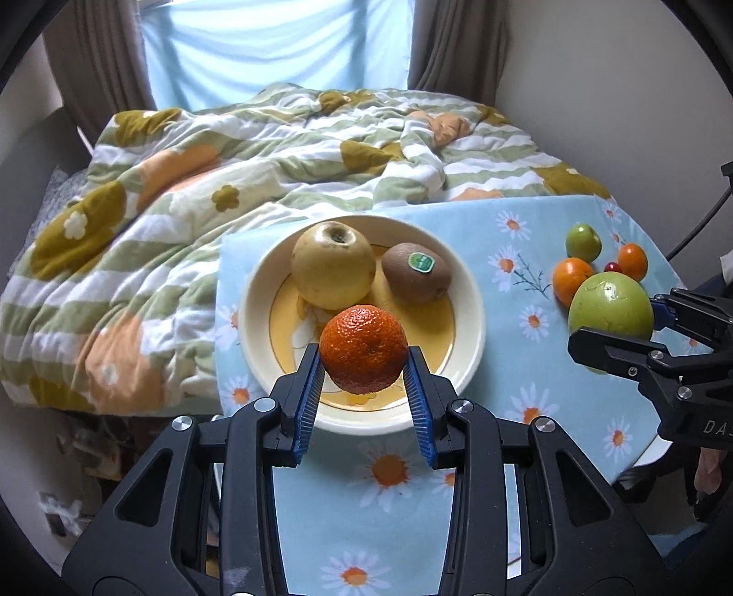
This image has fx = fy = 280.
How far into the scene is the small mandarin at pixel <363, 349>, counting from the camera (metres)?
Depth: 0.100 m.
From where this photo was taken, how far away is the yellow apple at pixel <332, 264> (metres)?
About 0.206 m.
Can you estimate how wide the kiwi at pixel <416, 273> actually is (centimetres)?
Approximately 5.5 cm.
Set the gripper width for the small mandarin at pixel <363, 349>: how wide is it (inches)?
1.3 in wide.
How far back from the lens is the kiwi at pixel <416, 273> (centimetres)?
The camera is 22.9 cm from the kiwi at pixel <416, 273>.
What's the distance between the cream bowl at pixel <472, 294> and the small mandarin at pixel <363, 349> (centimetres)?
My estimate is 15.8 cm.
